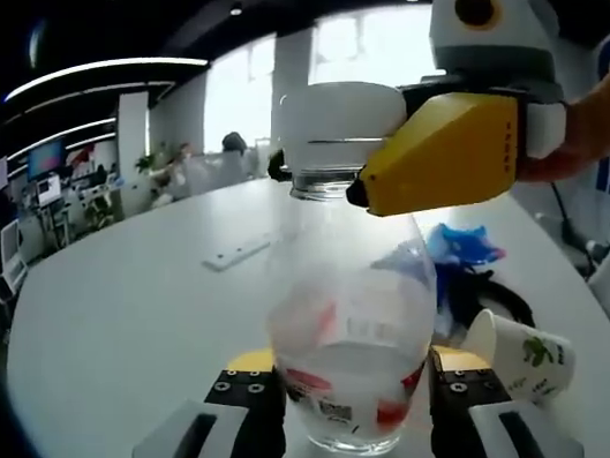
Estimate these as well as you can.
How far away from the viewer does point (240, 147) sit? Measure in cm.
185.4 centimetres
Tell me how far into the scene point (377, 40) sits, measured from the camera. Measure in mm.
2054 millimetres
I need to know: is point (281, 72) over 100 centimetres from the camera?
Yes
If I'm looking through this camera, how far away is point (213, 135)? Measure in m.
3.792 metres
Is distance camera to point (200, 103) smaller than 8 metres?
Yes
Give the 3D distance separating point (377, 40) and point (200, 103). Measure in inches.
127.1 inches
